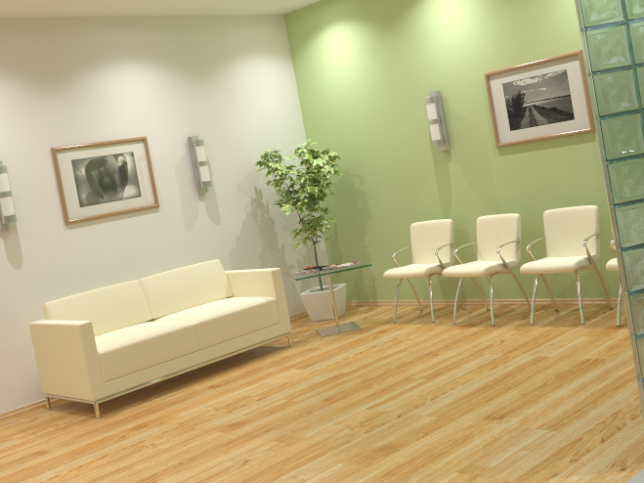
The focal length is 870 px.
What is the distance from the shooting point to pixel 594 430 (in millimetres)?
4575

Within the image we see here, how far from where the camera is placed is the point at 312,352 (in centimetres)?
769

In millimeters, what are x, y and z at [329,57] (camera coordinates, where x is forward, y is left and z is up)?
(9288, -85, 1993)

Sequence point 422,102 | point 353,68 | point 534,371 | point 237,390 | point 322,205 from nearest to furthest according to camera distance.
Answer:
point 534,371
point 237,390
point 422,102
point 353,68
point 322,205

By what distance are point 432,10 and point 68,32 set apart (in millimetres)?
3408

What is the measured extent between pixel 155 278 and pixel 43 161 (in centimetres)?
144

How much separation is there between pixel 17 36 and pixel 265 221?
3162 mm

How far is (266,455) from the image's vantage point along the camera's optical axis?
16.8 ft

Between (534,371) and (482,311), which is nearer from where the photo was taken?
(534,371)

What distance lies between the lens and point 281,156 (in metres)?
9.52

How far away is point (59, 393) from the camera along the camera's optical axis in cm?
707

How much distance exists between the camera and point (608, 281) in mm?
7463

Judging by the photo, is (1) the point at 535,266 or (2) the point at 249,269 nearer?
(1) the point at 535,266

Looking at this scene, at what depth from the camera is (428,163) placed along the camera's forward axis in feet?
28.2

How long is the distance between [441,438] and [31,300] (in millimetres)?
4131

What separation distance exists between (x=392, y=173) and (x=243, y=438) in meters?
4.13

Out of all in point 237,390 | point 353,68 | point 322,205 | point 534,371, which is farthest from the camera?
point 322,205

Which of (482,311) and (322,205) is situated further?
(322,205)

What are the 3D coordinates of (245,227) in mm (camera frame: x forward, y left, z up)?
(9120, 802, 151)

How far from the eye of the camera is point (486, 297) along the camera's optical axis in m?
8.42

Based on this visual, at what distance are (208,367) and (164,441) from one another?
2.08 metres

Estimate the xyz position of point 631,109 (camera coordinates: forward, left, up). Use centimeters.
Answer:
(385, -138, 59)

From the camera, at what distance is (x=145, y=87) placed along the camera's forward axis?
8.36 metres
